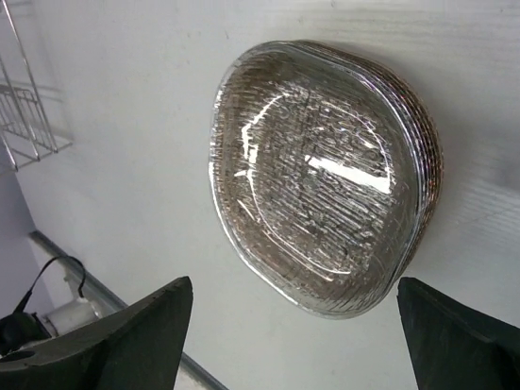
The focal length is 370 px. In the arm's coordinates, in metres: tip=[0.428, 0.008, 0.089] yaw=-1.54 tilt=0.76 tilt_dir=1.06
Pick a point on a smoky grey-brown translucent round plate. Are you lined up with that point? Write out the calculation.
Smoky grey-brown translucent round plate: at (326, 167)
Going straight down, the gripper lands at: (381, 221)
Offset right in the image ≈ -0.040 m
Offset up in the image ≈ 0.021 m
Image right, in the arm's axes = (cos(yaw), sin(yaw)) = (cos(-1.54), sin(-1.54)) = (0.031, -1.000)
Image up, in the arm's axes = (-sin(yaw), cos(yaw)) = (1.000, 0.031)
Move = offset right × image right + offset up × image up = -0.040 × (0.031, -1.000) + 0.021 × (1.000, 0.031) = (0.020, 0.041) m
Goal = tip + move = (0.428, 0.008) + (0.020, 0.041) = (0.448, 0.049) m
Distance to move = √(0.020² + 0.041²) = 0.046 m
Lined up (within 0.02 m)? 0.046 ≥ 0.02, so no
